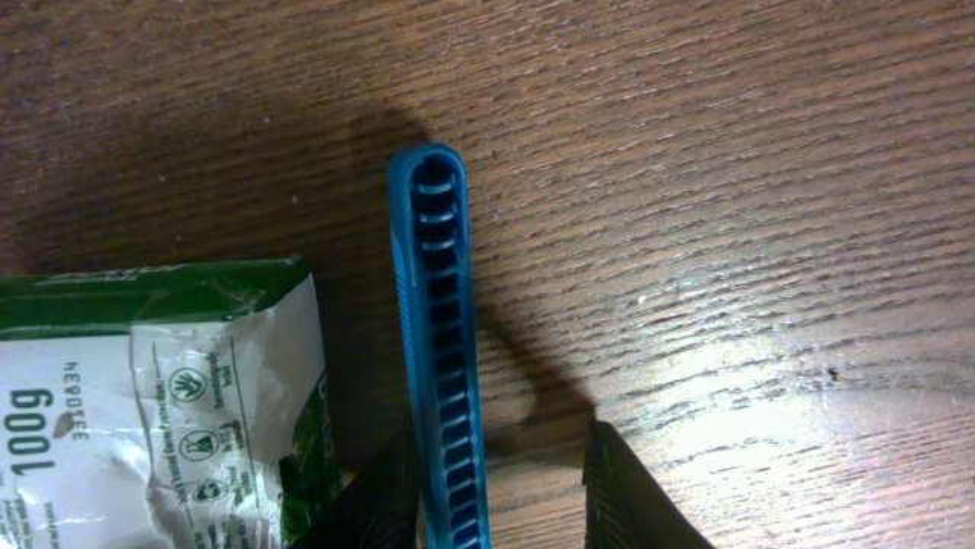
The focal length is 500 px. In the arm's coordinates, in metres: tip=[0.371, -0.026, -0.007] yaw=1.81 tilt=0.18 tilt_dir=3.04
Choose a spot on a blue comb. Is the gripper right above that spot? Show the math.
Blue comb: pixel (428, 176)
Spot straight below the gripper: (482, 454)
Offset right in the picture ≈ -0.008 m
Offset up in the picture ≈ 0.052 m
Picture right, in the arm's axes = (cos(yaw), sin(yaw)) = (cos(1.81), sin(1.81)) = (-0.237, 0.972)
Picture up, in the arm's axes = (-sin(yaw), cos(yaw)) = (-0.972, -0.237)
Move = offset right × picture right + offset up × picture up = -0.008 × (-0.237, 0.972) + 0.052 × (-0.972, -0.237) = (-0.049, -0.020) m
Target = tip + move = (0.371, -0.026) + (-0.049, -0.020) = (0.322, -0.046) m
Distance to move = √((-0.049)² + (-0.020)²) = 0.053 m
Lined up (within 0.02 m)? 0.053 ≥ 0.02, so no
